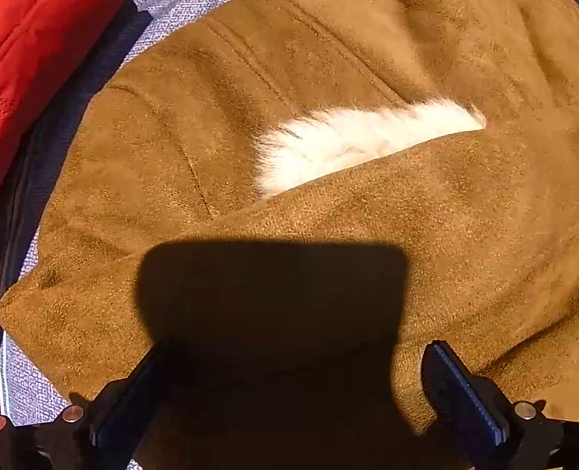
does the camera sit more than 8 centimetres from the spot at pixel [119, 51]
yes
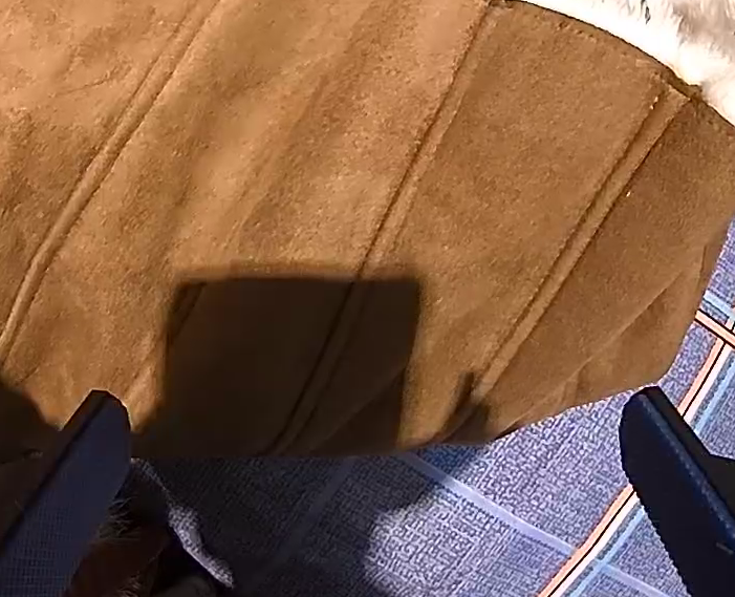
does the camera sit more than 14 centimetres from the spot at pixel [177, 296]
yes
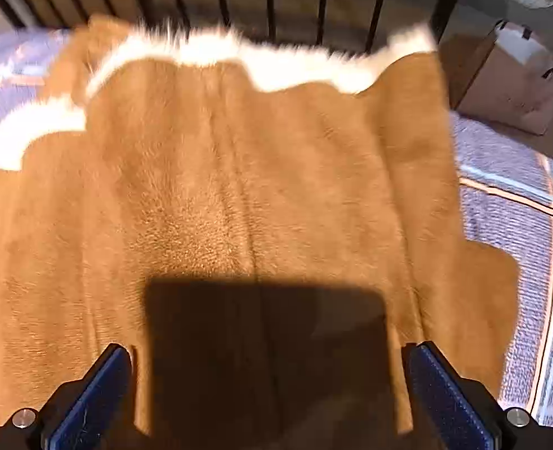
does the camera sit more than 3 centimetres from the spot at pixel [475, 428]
yes
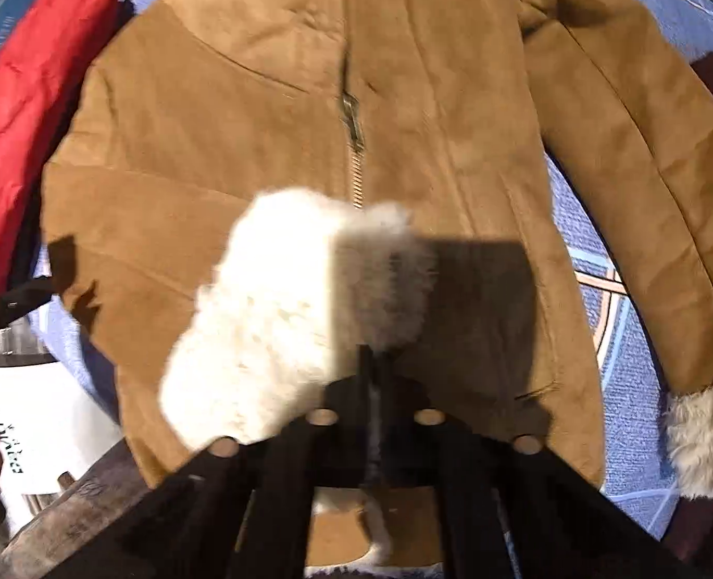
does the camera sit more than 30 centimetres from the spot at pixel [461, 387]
no
